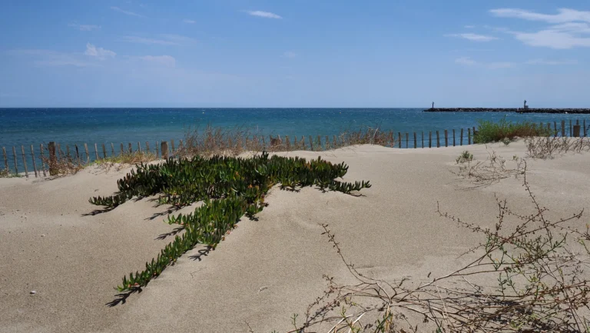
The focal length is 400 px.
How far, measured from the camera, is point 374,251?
420 centimetres

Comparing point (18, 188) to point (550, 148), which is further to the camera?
point (550, 148)

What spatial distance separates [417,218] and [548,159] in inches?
204

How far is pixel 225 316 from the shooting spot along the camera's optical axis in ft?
10.2

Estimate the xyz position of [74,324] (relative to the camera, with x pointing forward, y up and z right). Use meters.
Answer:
(3.12, -1.25, -1.74)

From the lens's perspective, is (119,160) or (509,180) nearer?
(509,180)

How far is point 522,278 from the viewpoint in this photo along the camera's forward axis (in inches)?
138

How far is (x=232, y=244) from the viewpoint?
14.1ft

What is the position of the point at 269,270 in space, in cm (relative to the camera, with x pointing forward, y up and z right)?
(384, -101, -25)

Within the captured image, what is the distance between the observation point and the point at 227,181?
5.63 meters

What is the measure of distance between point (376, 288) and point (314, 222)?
65.7 inches

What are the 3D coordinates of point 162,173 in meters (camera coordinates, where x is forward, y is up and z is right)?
(5.81, -0.10, -1.95)

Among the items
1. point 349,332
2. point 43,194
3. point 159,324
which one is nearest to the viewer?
point 349,332

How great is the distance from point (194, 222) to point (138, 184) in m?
1.98

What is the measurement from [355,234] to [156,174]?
3168 mm

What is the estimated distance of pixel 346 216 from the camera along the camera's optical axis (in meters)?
5.10

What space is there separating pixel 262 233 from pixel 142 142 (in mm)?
30463

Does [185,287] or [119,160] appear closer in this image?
[185,287]

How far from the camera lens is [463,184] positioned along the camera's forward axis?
661 cm

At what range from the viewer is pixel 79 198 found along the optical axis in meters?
6.25

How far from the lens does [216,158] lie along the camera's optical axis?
6684mm

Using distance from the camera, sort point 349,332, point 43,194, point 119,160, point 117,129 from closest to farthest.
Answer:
point 349,332, point 43,194, point 119,160, point 117,129

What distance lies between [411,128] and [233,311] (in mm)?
49331
